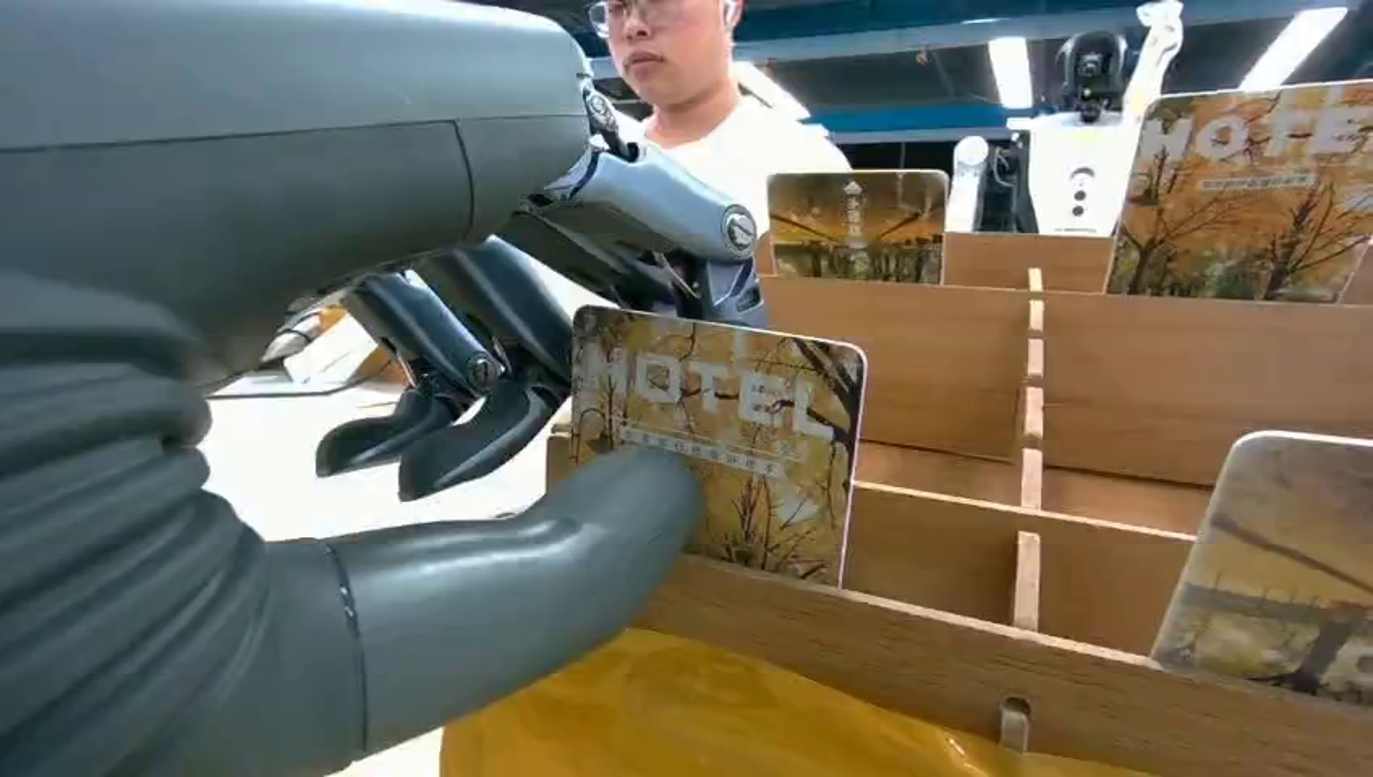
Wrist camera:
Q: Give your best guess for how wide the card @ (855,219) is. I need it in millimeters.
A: About 32 millimeters, judging by the image.
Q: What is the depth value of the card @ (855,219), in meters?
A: I'd say 0.208 meters.
